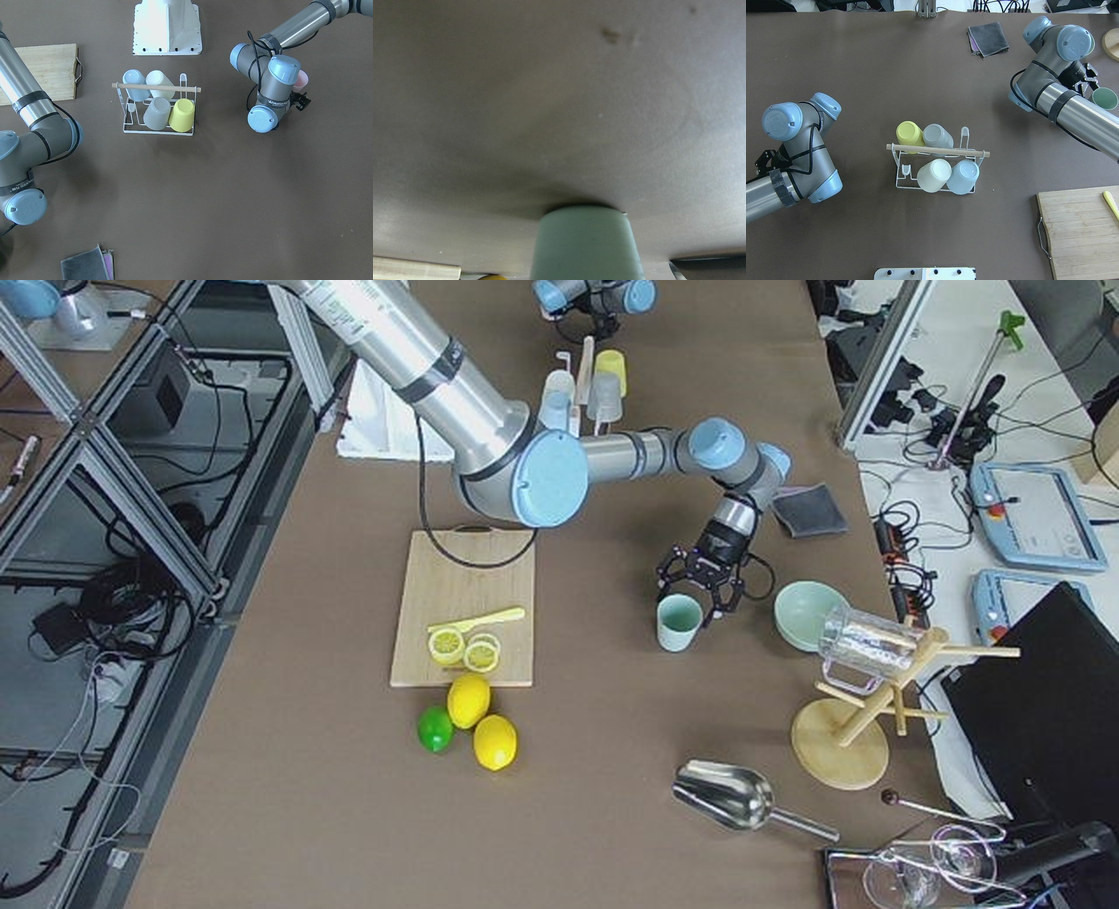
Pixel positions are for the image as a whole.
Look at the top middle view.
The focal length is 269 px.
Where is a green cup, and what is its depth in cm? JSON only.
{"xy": [585, 245], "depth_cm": 13.6}
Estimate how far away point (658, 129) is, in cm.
9.2
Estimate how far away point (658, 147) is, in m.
0.10
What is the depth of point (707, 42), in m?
0.06
